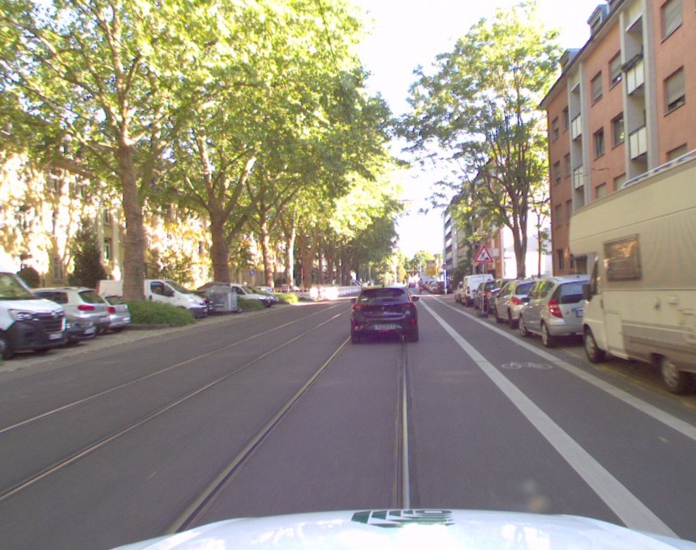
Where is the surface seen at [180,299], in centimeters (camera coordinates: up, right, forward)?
(-109, -733, 2804)

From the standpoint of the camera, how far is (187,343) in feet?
56.6

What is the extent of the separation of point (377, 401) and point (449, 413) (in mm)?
1161

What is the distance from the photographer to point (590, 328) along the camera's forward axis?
427 inches

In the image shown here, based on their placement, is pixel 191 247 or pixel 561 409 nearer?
pixel 561 409

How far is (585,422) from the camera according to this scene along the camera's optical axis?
6374 millimetres

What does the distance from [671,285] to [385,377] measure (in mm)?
4368

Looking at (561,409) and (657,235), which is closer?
(561,409)

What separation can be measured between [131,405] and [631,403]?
640 cm

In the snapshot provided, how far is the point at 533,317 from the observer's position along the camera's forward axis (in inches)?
590

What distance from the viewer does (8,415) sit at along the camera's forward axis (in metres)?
8.03

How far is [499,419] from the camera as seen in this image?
21.4ft

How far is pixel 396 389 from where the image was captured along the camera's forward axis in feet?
28.3

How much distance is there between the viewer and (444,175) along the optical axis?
157 ft

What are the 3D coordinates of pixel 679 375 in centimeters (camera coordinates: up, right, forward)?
(-128, 435, 764)

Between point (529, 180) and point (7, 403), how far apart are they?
39127mm

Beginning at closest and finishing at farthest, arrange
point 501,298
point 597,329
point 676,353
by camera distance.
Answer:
point 676,353, point 597,329, point 501,298

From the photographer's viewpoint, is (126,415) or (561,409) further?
(126,415)

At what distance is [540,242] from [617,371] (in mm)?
42159

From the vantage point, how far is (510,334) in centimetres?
1659

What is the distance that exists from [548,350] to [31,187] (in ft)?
119

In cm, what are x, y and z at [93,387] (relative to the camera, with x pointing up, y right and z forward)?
(-176, -399, 1011)

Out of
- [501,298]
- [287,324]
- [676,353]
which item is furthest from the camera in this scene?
[287,324]
